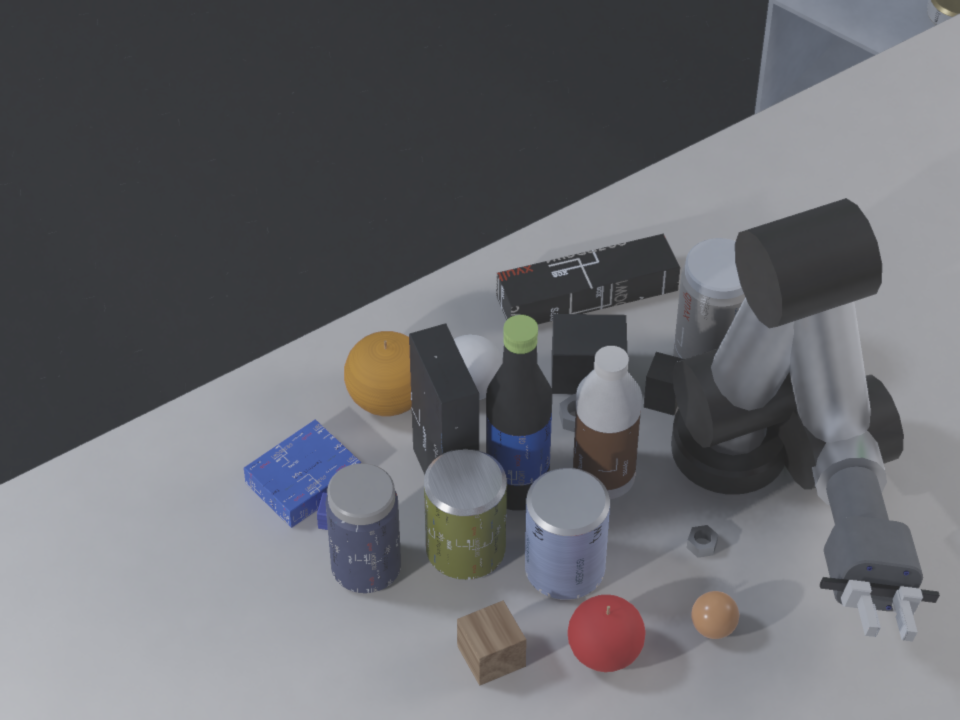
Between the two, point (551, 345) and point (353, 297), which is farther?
point (353, 297)

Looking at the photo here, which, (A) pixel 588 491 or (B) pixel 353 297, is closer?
(A) pixel 588 491

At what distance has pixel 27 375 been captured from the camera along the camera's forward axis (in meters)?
3.452

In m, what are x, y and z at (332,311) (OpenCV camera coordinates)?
(-0.220, -0.072, 3.530)

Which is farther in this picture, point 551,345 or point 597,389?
point 551,345

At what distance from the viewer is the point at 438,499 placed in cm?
209.5

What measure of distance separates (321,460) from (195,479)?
124 millimetres

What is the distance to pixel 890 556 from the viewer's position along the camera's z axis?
6.735 feet

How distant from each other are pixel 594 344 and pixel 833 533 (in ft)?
1.051

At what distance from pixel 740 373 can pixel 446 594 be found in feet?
1.108

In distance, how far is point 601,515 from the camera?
2085 mm

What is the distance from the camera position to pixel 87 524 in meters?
2.212

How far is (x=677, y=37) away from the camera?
3907 millimetres

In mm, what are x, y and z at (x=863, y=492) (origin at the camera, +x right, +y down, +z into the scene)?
(344, 119, 2119)

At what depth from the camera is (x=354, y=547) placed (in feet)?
6.892

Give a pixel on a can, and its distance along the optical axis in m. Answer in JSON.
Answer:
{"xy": [465, 514], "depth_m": 2.088}

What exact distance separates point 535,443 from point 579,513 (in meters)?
0.094

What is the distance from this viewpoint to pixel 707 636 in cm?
211.5
